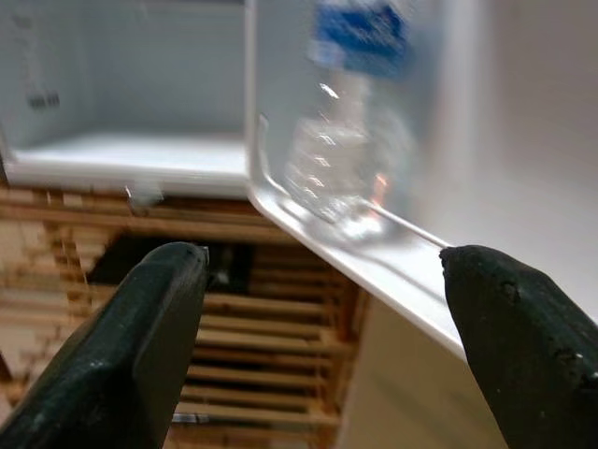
Which one's further back, the bottle at pixel column 350, row 140 or the surface at column 81, row 162? -> the surface at column 81, row 162
does the surface at column 382, row 137 sit closer to the lens than the surface at column 16, row 22 does
(yes/no) -> yes
Is the surface at column 487, row 99 or the surface at column 388, row 128 the nearer one? -> the surface at column 487, row 99
Depth estimate for the surface at column 385, row 277, please. Use mm. A rough figure will do. -> ~245 mm
Work out how far the surface at column 461, row 33 is from the camera's viewpoint. Use mm. A rough figure will do. -> ~219 mm
